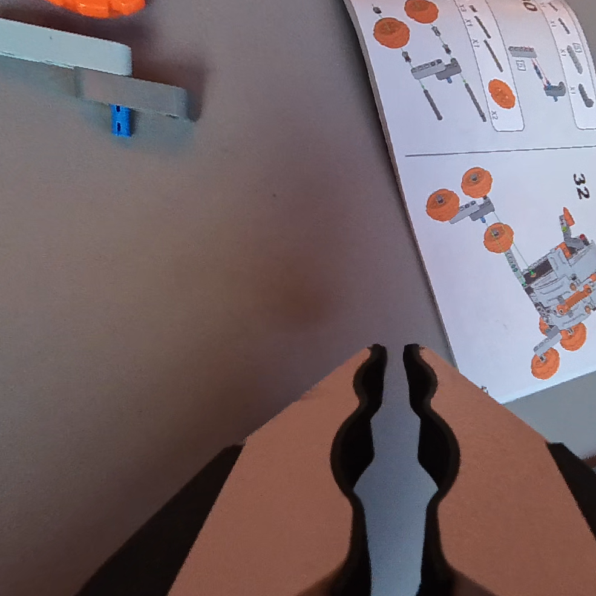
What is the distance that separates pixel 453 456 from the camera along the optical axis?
85 mm

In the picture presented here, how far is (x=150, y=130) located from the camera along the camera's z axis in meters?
0.182

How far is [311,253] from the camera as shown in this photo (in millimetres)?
180

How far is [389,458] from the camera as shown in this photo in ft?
0.524

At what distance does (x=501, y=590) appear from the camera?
57mm

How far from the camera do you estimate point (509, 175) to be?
8.31 inches

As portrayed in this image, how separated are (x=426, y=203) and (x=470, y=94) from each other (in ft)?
0.184

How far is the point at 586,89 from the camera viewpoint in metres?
0.235

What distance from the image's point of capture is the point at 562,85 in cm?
23.1

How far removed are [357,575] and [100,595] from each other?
3.6 cm

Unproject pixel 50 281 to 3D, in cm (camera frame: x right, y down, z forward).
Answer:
(-6.6, -0.2, 15.9)

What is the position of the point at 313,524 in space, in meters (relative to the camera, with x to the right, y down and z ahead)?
(0.003, 0.037, 0.074)
